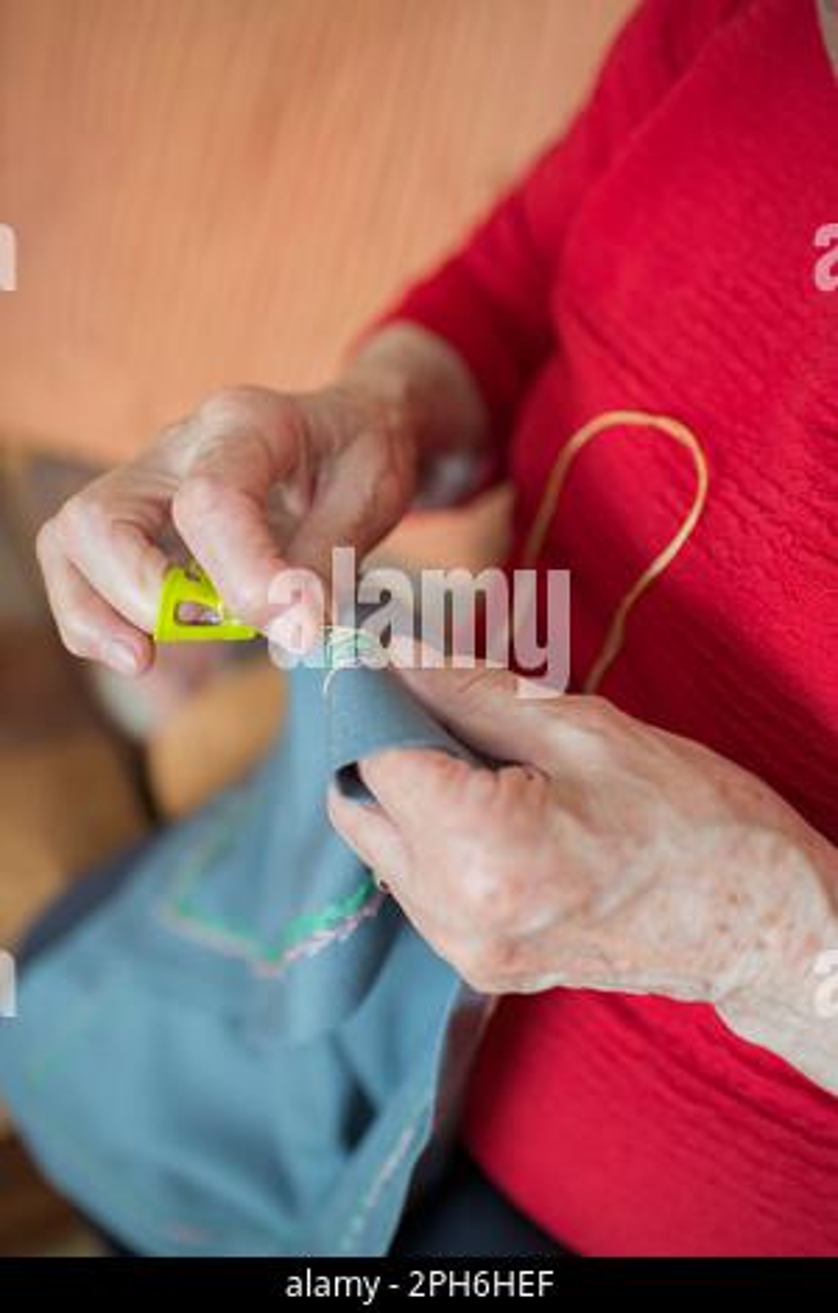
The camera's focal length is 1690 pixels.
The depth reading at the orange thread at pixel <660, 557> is 55.6 cm.
